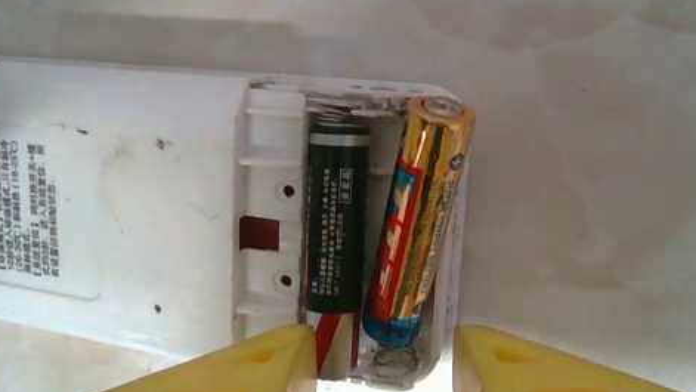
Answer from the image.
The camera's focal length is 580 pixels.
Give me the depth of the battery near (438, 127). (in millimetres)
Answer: 84 mm.
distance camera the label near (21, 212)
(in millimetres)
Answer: 108 mm.
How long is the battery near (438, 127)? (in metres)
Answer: 0.04 m.
